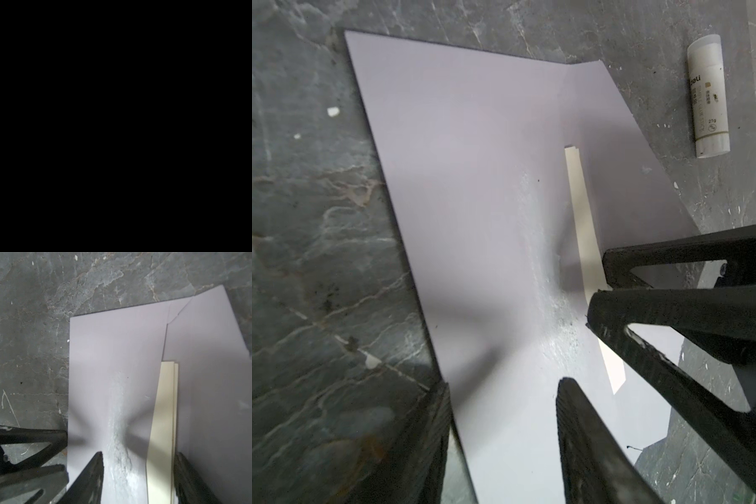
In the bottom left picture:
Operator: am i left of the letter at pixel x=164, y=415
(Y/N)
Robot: Y.
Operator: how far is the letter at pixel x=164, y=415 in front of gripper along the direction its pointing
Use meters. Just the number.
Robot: 0.016
